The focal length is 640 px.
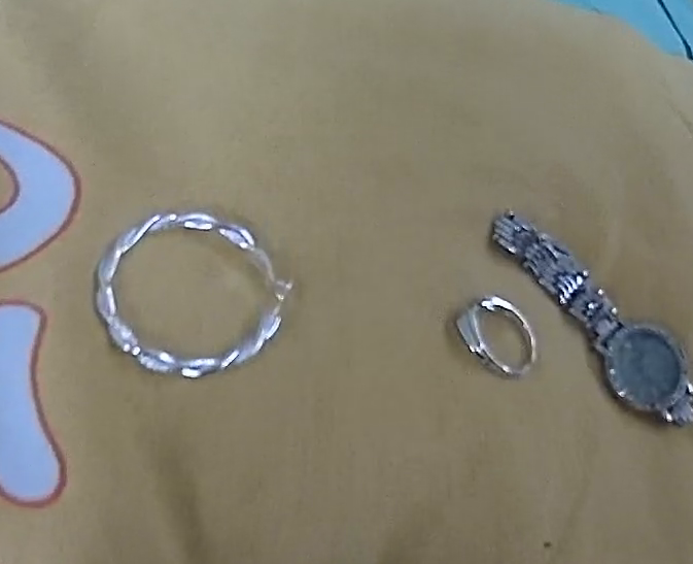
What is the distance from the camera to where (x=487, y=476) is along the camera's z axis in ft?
0.391

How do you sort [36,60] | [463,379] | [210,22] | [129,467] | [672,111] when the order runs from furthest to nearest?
[672,111], [210,22], [36,60], [463,379], [129,467]

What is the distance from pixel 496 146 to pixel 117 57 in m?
0.107

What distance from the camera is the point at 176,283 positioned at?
0.414 ft

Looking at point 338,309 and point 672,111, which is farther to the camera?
point 672,111

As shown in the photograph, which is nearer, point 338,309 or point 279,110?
point 338,309

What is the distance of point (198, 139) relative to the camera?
151 millimetres

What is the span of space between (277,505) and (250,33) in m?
0.138

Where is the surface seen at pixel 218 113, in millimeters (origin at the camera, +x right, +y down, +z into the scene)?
(-31, -44, 158)

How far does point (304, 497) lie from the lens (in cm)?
10.7

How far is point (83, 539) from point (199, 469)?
0.078 feet

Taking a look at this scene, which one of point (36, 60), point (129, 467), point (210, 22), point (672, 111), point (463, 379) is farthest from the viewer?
point (672, 111)

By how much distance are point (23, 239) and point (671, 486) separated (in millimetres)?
155

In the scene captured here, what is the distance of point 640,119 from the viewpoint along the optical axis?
20.6 centimetres

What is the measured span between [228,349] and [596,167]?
127mm

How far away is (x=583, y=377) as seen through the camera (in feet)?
0.460

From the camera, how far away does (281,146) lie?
156 mm

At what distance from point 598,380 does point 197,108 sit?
0.389 ft

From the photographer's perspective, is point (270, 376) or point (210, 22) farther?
point (210, 22)

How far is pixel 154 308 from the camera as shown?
0.121 m

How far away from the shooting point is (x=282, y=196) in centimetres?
14.7

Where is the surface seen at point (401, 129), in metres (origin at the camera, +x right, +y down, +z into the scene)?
(0.015, -0.042, 0.169)

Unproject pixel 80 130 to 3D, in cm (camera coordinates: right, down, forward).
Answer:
(-6.2, -4.0, 14.3)
